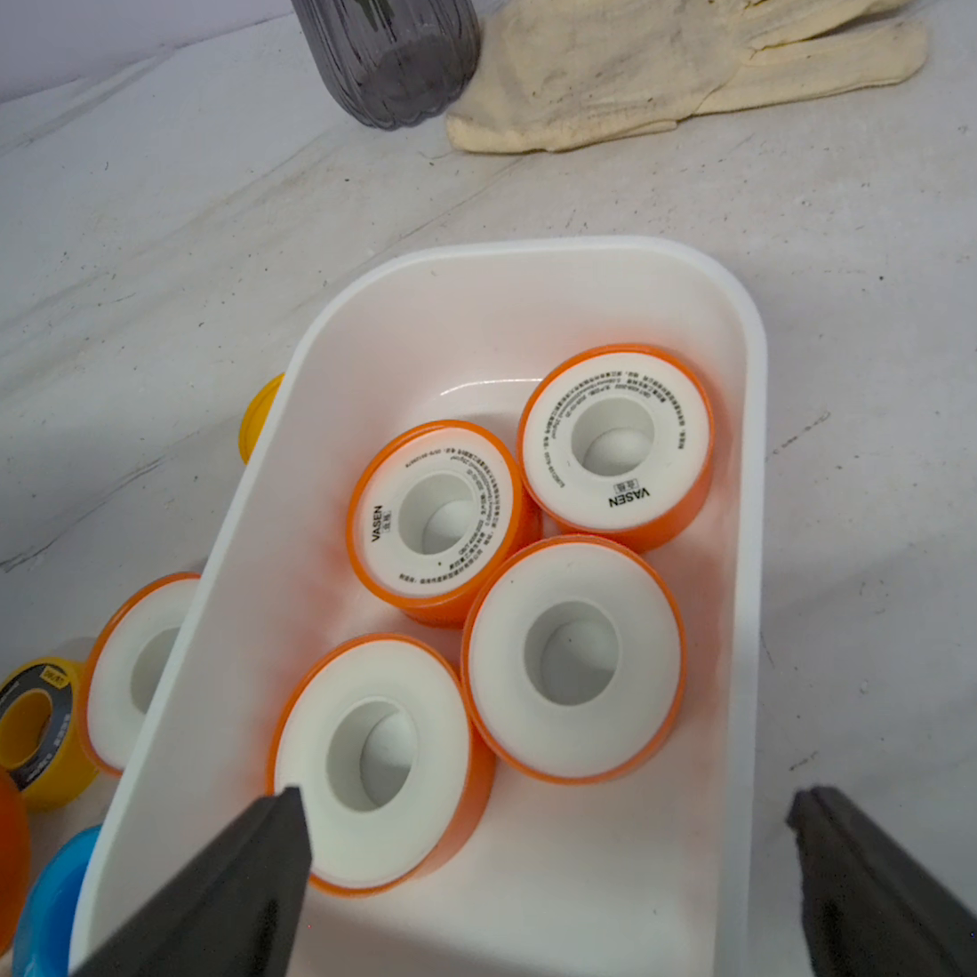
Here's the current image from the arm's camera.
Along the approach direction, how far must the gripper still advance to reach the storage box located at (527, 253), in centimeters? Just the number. 16.3
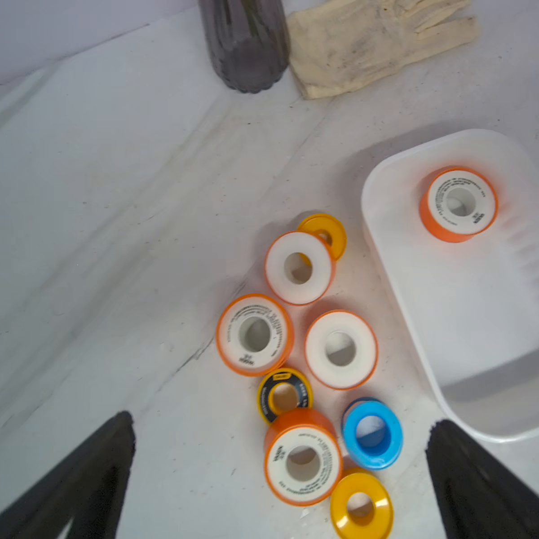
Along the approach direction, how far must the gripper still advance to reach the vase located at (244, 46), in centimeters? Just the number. 34.7
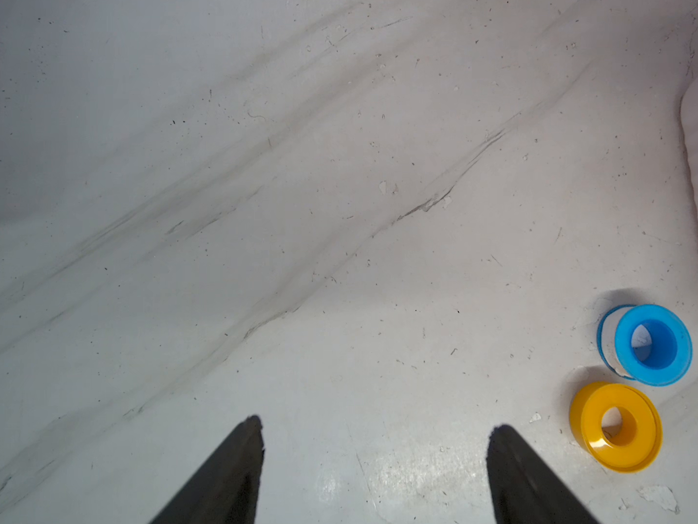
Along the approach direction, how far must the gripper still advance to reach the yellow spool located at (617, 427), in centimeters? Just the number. 10.4
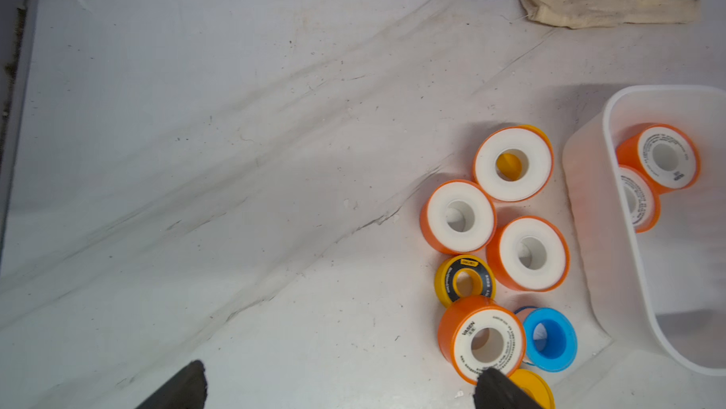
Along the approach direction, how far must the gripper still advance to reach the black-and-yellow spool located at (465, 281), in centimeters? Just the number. 16.0
